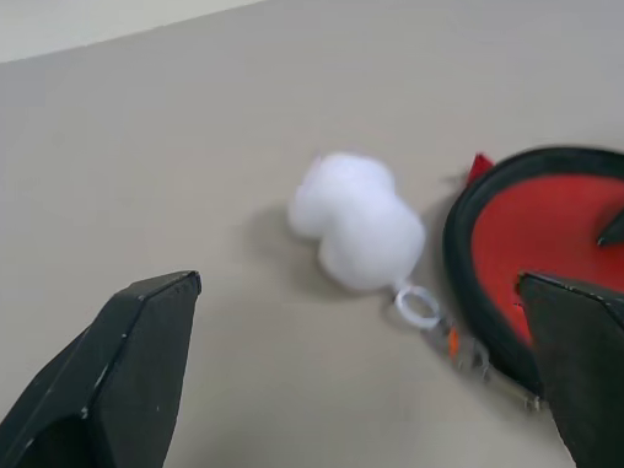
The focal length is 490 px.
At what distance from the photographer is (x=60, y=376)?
6.2cm

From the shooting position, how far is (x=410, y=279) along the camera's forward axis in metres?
0.224

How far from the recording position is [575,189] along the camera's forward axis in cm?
25.9

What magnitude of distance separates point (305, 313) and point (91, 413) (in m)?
0.153

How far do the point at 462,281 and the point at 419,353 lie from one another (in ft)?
0.114

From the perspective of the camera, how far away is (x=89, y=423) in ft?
0.189

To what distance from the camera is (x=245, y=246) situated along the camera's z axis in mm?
236

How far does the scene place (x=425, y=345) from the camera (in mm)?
200

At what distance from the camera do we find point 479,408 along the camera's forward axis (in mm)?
180

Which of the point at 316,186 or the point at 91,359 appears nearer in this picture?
the point at 91,359

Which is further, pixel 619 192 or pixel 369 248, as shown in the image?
pixel 619 192

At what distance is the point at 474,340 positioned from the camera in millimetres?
193

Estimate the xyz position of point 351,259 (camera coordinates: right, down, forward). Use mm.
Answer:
(16, 11, 196)

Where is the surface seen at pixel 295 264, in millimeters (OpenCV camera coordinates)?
(-8, 15, 229)

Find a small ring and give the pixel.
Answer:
(415, 307)

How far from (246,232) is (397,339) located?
9.2 cm

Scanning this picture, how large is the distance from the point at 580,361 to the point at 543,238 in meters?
0.168

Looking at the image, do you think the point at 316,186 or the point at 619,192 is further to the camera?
the point at 619,192
